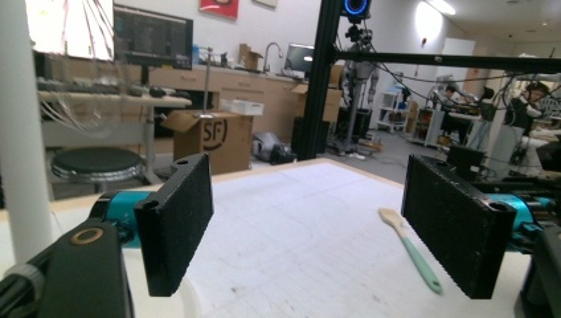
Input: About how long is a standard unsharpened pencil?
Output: About 19 cm
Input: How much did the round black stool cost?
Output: I can't tell the stool's price from the photo.
Input: The spatula located at 410,248 vs the spot at 98,184, which is nearer the lens? Use a full sentence.
Output: The nearer to the camera, of the spatula located at 410,248 and the spot at 98,184, is the spatula located at 410,248.
Input: How far from the camera would you say the spot at 273,47 is? Use a full sentence.
Output: The spot at 273,47 appears at a camera distance of 3.61 metres.
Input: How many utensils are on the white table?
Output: There is one utensil on the white table.
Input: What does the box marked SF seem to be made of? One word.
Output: Cardboard
